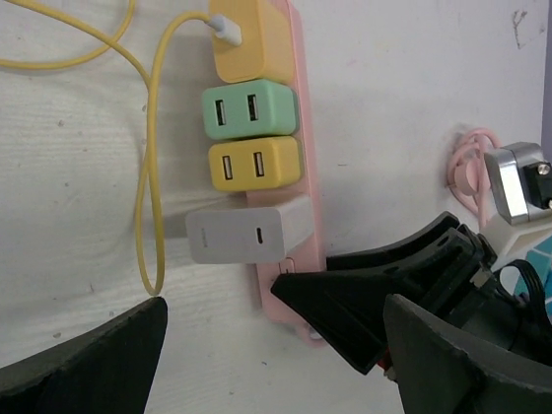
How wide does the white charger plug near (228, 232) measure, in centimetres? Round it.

Approximately 3 centimetres.

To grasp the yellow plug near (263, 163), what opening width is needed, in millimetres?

Around 25 millimetres across.

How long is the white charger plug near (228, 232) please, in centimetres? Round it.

About 7 centimetres, I think.

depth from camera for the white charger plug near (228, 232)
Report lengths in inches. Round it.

Maybe 8 inches.

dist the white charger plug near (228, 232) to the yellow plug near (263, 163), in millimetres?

Close to 39 millimetres.

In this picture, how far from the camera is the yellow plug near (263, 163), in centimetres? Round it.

19 centimetres.

